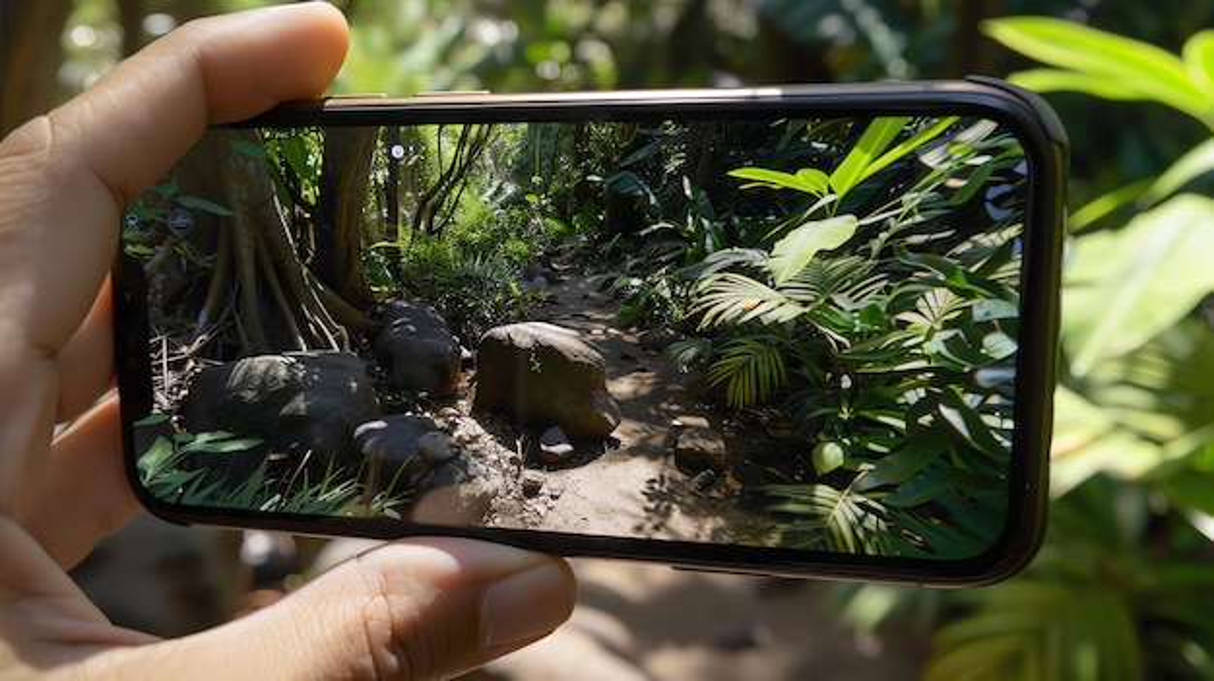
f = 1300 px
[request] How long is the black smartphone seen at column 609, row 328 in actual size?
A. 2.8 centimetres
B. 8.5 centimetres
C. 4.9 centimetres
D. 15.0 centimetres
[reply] D
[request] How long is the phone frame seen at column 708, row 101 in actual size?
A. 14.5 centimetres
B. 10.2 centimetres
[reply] A
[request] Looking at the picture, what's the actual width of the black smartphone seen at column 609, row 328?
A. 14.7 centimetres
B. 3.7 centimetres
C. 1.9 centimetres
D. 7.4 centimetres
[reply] D
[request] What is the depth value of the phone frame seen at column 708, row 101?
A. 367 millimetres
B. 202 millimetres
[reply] B
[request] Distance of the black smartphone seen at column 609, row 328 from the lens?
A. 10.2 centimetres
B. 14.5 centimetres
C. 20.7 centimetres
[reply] C
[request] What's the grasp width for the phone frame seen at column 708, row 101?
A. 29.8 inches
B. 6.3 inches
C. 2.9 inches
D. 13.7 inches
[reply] C
